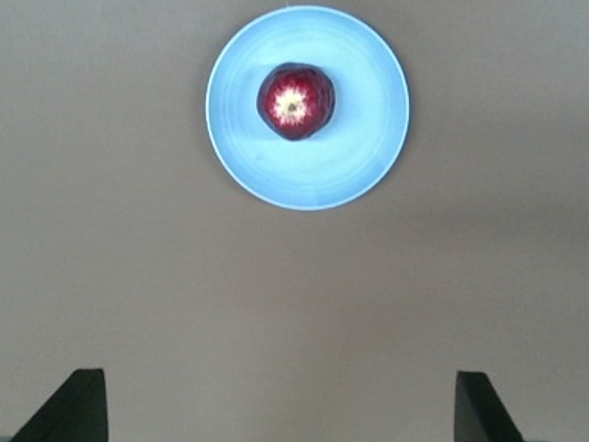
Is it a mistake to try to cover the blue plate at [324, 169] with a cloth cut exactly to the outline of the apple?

yes

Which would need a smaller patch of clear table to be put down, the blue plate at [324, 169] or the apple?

the apple

